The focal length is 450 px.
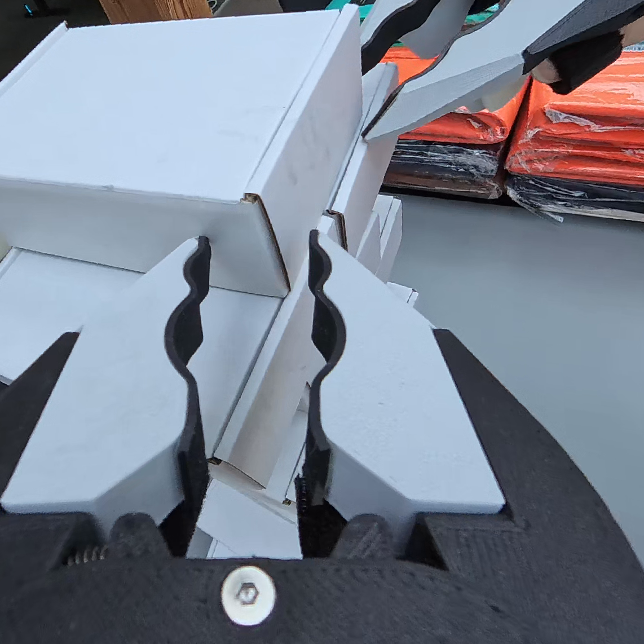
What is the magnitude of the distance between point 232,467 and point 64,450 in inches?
3.63

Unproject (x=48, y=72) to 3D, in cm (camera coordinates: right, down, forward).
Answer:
(-12.6, -11.4, 18.3)

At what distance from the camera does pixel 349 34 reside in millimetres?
170

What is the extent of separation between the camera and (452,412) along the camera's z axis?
0.267 ft

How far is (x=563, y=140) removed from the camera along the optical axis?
636 millimetres

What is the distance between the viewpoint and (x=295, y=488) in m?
0.255

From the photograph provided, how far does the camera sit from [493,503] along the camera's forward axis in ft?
0.228

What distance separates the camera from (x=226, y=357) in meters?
0.162

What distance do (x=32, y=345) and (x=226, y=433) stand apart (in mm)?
95

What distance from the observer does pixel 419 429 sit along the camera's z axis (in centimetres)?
7.8

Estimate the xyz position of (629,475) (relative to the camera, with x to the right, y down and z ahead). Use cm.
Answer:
(32.9, 16.3, 57.1)

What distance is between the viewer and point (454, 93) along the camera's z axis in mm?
183

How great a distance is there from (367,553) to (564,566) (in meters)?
0.024

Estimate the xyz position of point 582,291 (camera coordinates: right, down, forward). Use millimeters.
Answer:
(354, -49, 687)

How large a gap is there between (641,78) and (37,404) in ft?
2.516

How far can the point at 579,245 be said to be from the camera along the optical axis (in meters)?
0.722
